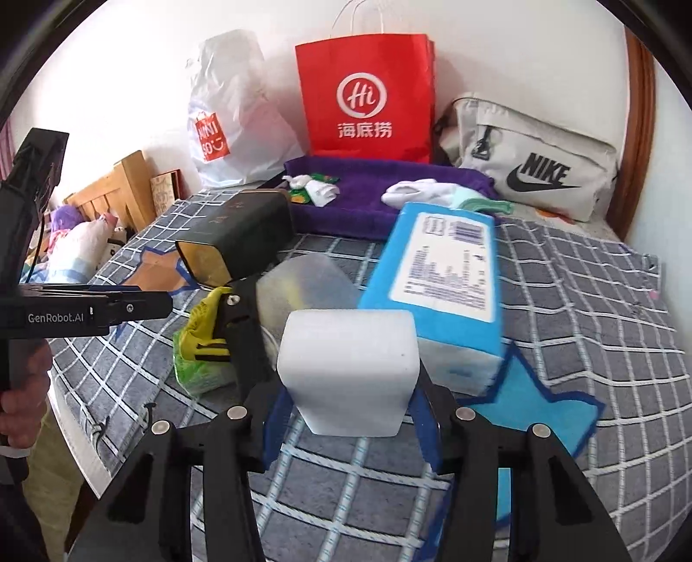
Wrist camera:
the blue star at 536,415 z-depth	138 mm
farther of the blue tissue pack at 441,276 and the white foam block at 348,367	The blue tissue pack
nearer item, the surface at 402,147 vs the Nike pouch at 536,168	The Nike pouch at 536,168
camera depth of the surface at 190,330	167 mm
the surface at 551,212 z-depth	356 mm
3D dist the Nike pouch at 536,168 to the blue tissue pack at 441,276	346 mm
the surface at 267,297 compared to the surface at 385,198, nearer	The surface at 267,297
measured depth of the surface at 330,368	91 mm
